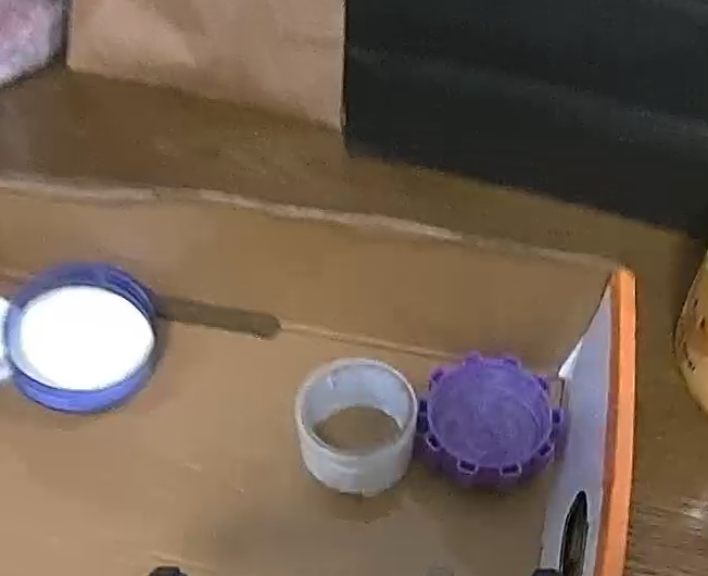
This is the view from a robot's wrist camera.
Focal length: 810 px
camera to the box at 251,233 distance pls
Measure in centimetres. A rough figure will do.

It's about 32 cm away.

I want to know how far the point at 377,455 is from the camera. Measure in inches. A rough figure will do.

Maybe 11 in.

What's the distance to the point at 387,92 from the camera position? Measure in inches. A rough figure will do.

16 in.

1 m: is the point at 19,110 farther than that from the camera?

Nope.

